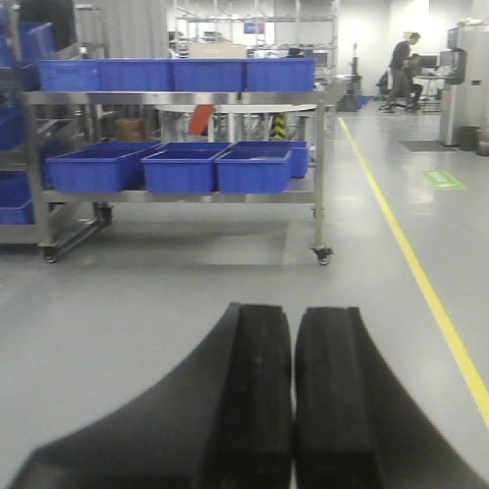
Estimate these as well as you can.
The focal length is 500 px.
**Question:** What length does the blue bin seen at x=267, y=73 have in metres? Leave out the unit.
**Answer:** 0.33

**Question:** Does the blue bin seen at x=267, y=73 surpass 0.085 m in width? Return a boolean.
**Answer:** true

